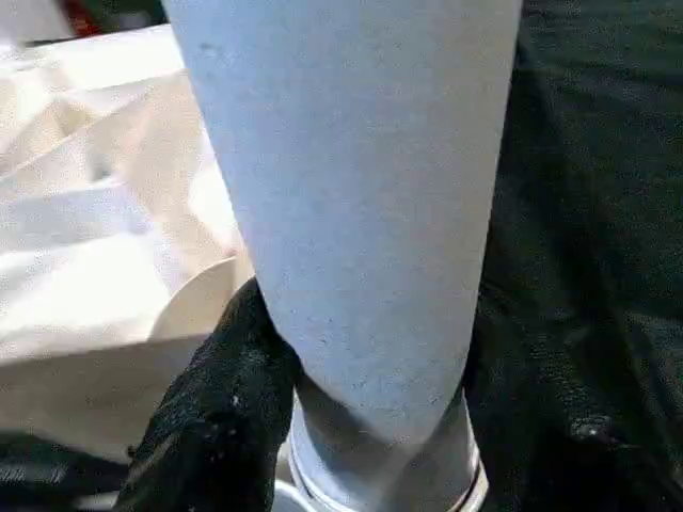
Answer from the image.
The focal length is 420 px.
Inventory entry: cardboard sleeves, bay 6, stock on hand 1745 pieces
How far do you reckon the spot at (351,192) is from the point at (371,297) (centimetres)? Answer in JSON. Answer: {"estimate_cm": 1.8}
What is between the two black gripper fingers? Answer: a pale grey cylinder
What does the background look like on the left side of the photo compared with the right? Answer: The left is pale and looks creased or folded, while the right is covered by something dark.
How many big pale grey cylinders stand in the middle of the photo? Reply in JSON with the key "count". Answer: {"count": 1}
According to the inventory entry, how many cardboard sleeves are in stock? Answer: 1745 pieces
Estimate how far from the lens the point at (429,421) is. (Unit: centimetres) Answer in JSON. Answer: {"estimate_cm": 8.5}
